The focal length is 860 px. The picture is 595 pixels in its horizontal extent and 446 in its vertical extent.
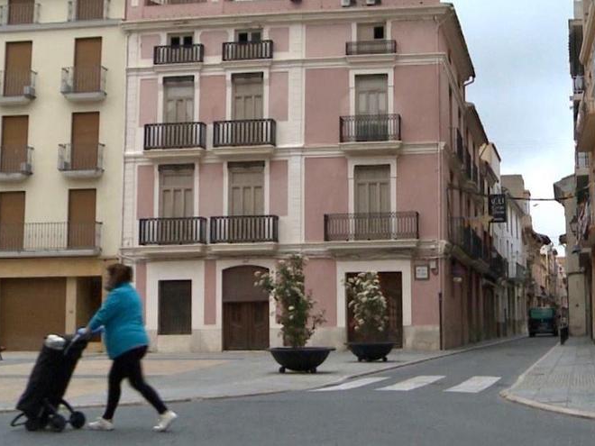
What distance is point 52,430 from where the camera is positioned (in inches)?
342

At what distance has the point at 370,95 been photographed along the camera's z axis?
104 ft

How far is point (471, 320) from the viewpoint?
40.1 metres

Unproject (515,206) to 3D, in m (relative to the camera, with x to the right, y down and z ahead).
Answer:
(18.04, -1.34, 71.31)

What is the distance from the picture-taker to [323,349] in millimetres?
17790

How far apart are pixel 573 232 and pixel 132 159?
29.2 metres

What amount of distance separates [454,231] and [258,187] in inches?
313

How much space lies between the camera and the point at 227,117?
32.1 m

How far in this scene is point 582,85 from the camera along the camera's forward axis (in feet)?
133

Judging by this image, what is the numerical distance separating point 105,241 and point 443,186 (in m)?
12.8

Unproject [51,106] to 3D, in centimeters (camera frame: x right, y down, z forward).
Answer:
(-949, -450, 3365)

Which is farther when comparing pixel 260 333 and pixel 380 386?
pixel 260 333

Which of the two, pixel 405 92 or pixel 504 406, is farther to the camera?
pixel 405 92

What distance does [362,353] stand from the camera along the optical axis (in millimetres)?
22234

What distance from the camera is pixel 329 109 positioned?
104 ft

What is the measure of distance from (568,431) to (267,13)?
25.6m

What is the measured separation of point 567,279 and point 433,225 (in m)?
38.7

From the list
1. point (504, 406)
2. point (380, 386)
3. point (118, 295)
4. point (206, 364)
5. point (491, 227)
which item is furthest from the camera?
point (491, 227)

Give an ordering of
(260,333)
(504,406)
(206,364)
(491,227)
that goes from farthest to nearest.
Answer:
(491,227) > (260,333) > (206,364) > (504,406)

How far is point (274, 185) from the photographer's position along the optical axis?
31.6 m

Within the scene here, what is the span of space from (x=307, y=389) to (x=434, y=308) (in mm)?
16680

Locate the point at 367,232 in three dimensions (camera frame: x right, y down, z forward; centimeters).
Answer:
(249, 32, 3072)
